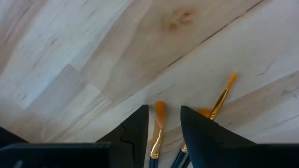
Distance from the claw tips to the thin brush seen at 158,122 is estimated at 0.5 in.
